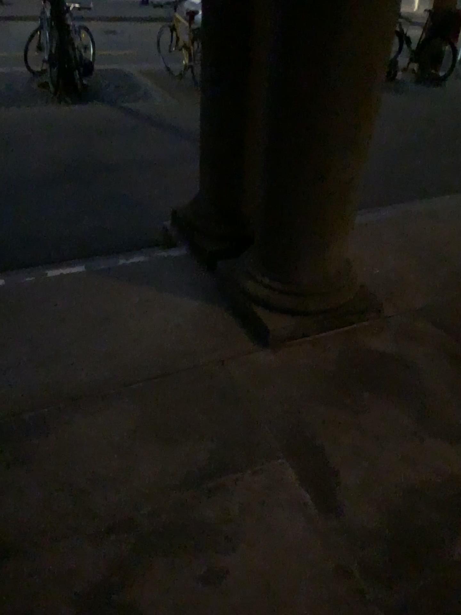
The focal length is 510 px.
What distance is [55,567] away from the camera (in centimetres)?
134

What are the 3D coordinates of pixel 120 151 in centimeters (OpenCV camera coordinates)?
(-99, -135, 458)

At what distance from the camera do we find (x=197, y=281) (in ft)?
8.27

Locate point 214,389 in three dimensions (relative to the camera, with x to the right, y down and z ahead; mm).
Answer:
(-59, 330, 1902)

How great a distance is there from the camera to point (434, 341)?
219 cm

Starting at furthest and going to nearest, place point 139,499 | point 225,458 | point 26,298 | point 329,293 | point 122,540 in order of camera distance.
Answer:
1. point 26,298
2. point 329,293
3. point 225,458
4. point 139,499
5. point 122,540

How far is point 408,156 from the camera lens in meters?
4.82

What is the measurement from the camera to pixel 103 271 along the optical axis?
2561 mm

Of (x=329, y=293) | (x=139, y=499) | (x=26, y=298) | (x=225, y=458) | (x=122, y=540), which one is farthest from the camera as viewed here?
(x=26, y=298)

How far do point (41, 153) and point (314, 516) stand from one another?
401cm

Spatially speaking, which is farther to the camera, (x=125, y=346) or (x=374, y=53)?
(x=125, y=346)

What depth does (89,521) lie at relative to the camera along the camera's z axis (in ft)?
4.74

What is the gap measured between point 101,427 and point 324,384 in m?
0.84

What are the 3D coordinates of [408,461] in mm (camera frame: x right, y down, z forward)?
(587, 527, 1671)

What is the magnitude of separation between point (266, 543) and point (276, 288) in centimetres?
103

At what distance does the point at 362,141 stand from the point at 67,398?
1415 millimetres

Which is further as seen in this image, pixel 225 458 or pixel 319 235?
pixel 319 235

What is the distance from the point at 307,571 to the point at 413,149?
4542 mm

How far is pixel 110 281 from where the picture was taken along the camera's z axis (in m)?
2.48

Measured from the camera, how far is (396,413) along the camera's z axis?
184cm

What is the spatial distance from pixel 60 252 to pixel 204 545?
205cm

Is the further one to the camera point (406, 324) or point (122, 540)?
point (406, 324)

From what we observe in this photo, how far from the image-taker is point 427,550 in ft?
4.67
